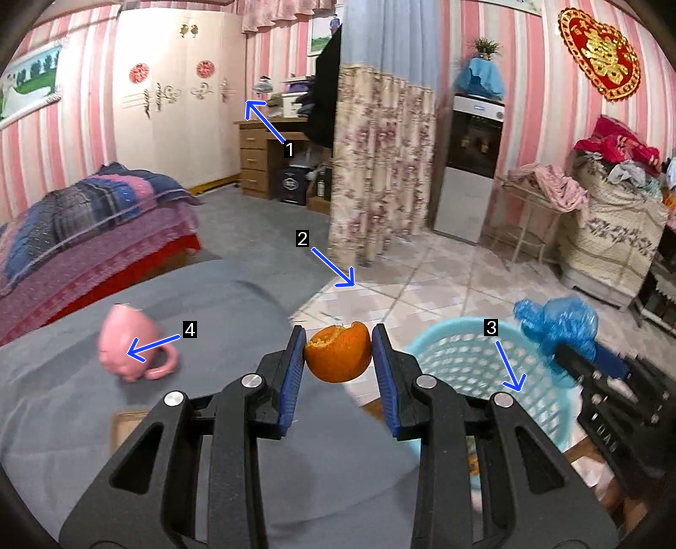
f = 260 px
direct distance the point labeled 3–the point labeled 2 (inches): 38.2
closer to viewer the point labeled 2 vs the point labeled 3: point labeled 3
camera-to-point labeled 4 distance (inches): 8.2
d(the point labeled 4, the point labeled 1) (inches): 124.1
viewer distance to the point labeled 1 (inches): 97.5
